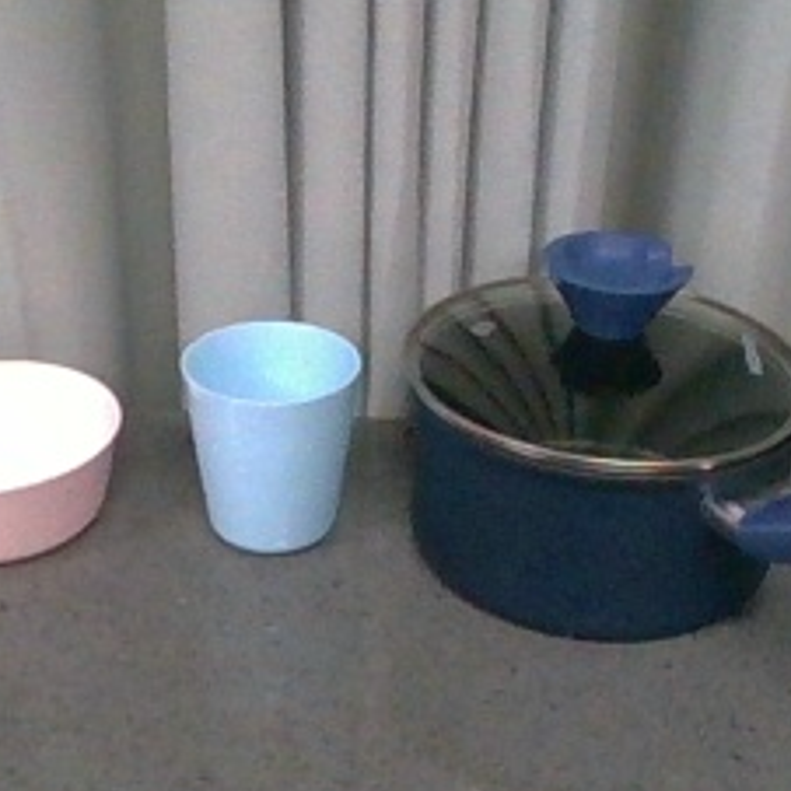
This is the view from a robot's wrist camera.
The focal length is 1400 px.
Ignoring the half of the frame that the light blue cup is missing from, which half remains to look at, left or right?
left

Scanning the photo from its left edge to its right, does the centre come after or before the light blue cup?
after

